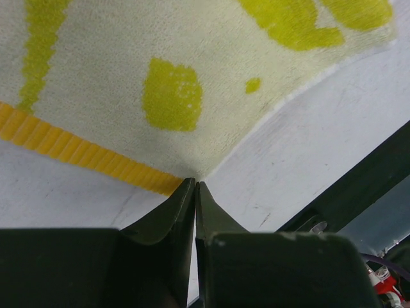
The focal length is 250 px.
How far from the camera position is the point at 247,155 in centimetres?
16.4

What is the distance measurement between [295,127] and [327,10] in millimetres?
69

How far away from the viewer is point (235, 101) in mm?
132

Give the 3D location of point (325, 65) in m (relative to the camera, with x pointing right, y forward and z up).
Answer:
(0.069, 0.142, 0.052)

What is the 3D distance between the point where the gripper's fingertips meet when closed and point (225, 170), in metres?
0.025

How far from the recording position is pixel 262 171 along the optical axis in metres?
0.181

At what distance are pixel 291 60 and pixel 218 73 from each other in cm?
4.2

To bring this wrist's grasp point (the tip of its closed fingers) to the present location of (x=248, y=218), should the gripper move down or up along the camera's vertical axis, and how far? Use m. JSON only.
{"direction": "down", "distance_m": 0.036}

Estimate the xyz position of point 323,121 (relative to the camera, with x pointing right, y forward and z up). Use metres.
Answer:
(0.084, 0.176, 0.025)

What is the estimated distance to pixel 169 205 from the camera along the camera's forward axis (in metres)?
0.102

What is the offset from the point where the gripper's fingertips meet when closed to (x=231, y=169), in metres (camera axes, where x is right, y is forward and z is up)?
(0.023, 0.017, 0.009)

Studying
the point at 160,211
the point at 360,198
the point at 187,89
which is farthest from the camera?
the point at 360,198

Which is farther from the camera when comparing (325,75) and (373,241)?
(373,241)

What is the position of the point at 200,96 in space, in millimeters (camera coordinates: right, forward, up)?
(-1, 121, 29)

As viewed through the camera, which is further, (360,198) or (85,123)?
(360,198)

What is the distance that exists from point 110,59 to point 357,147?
213 mm

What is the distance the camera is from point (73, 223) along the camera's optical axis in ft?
0.450

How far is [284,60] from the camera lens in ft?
0.420

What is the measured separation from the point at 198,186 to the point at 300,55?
0.086m

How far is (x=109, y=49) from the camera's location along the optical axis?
0.305ft

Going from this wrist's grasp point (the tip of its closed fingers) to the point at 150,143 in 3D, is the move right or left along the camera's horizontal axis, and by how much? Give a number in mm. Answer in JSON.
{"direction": "left", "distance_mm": 21}

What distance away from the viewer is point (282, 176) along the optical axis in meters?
0.197

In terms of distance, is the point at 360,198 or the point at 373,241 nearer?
the point at 360,198

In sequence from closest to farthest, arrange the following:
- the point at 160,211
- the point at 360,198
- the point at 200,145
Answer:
1. the point at 160,211
2. the point at 200,145
3. the point at 360,198

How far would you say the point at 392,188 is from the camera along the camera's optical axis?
0.335 m

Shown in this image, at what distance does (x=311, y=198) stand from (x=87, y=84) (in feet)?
0.733

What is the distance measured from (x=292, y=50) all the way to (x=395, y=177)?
0.917 ft
